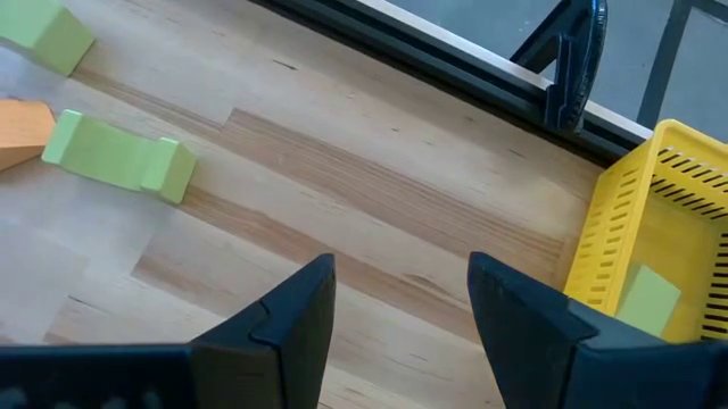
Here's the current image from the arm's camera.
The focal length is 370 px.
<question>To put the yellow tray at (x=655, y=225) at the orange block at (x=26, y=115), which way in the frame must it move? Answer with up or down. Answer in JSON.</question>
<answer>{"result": "up"}</answer>
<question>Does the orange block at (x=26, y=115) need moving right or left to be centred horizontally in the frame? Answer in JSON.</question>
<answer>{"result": "right"}</answer>
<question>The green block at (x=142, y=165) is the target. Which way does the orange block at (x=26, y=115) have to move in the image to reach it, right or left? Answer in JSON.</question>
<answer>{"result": "right"}</answer>
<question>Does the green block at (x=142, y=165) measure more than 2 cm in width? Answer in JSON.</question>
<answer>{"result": true}</answer>
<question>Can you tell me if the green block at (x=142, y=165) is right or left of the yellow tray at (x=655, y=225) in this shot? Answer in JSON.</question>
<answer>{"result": "left"}</answer>
